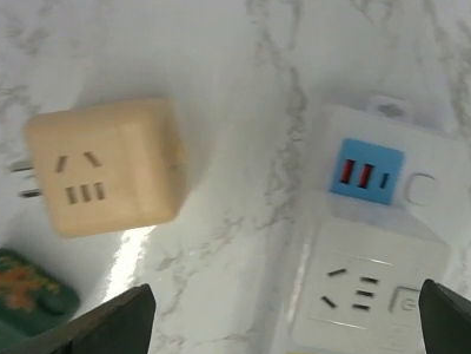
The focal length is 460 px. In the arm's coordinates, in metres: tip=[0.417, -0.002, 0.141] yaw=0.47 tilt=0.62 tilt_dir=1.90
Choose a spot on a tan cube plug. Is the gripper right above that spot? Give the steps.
Tan cube plug: at (107, 161)
Spot straight below the gripper: (266, 211)
Error right in the image ≈ -0.071 m
Error up in the image ≈ 0.036 m
Image right, in the arm's axes = (cos(yaw), sin(yaw)) = (cos(0.47), sin(0.47)) = (0.892, 0.453)
Image up, in the arm's axes = (-sin(yaw), cos(yaw)) = (-0.453, 0.892)
Move = error right * image right + error up * image up = -0.071 * (0.892, 0.453) + 0.036 * (-0.453, 0.892) = (-0.080, 0.000) m
Target = tip + move = (0.417, -0.002) + (-0.080, 0.000) = (0.337, -0.002) m
Distance to move = sqrt((-0.080)^2 + 0.000^2) = 0.080 m
Lined up (within 0.02 m)? 0.080 >= 0.02, so no
